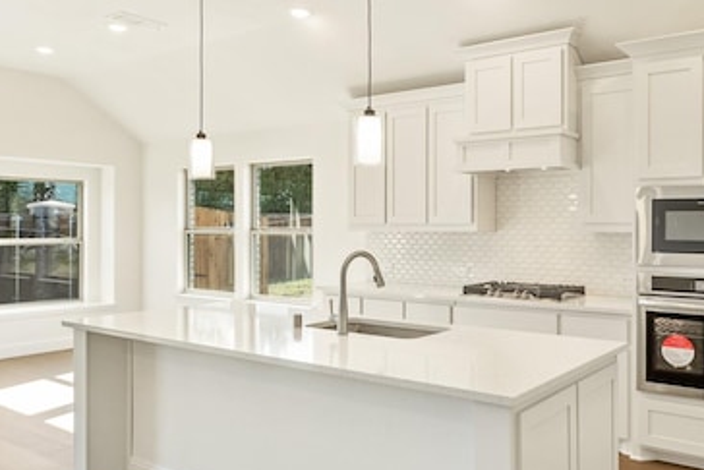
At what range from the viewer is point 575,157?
4405mm

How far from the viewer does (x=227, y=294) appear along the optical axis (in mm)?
7619

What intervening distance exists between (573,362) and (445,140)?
299 centimetres

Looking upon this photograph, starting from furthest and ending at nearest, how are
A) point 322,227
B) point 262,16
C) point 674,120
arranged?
point 322,227
point 262,16
point 674,120

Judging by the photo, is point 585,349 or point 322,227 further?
point 322,227

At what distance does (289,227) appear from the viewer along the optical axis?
7.01m

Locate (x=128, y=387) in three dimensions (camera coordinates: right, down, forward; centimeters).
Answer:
(-122, 85, 382)

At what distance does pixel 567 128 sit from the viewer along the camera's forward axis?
423cm

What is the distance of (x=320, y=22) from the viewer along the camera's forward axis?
5075 mm

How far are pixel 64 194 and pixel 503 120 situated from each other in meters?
5.74

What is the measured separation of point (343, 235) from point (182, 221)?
8.37 ft

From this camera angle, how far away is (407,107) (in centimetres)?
537

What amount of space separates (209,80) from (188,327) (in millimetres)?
3756

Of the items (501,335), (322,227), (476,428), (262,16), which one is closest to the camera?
(476,428)

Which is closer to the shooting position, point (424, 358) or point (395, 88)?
point (424, 358)

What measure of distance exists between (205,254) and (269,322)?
15.2 ft

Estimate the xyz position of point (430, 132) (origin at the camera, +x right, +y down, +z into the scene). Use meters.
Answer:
(0.64, -0.83, 5.23)

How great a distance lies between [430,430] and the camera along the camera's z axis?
2.50 m

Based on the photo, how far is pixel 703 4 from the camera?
382cm

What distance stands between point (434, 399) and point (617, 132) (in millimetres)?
2613

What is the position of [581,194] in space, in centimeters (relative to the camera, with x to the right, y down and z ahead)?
(161, -28, 443)

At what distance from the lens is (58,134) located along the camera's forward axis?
7.57 metres

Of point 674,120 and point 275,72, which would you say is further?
point 275,72
